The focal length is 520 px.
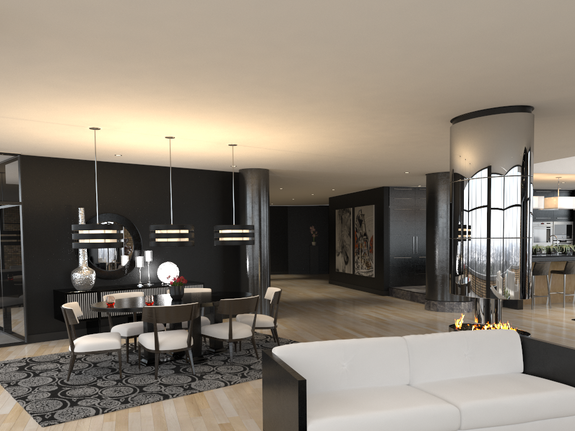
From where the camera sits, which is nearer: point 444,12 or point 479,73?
point 444,12

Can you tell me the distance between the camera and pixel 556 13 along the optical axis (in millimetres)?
3001

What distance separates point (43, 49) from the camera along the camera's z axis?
3439 millimetres

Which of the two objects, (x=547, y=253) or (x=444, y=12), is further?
(x=547, y=253)

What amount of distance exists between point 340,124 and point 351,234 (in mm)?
9222

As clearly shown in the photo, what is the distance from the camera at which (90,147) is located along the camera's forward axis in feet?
23.3

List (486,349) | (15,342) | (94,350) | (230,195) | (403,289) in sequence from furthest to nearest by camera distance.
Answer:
(403,289) → (230,195) → (15,342) → (94,350) → (486,349)

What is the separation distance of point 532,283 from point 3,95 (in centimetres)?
969

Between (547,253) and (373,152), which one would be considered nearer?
(373,152)

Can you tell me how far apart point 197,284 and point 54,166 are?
2.81 meters

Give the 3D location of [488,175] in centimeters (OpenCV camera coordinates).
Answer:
(195, -38, 513)

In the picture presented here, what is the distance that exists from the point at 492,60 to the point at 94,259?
6.47m

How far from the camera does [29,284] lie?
24.6 feet

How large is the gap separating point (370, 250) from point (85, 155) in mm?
8007

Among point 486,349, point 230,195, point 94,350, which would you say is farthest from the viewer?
point 230,195

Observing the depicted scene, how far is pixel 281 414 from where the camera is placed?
3.05 metres

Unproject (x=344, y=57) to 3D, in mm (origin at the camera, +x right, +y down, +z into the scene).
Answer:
(389, -1067, 3666)

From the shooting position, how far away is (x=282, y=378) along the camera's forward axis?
303cm

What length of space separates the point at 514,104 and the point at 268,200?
17.0 feet

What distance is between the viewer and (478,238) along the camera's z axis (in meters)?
5.18

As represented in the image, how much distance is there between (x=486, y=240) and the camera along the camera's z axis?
5.11 meters

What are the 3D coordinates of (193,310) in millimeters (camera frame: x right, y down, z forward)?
(-1026, 1042, 5622)

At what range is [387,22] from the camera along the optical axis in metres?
3.08
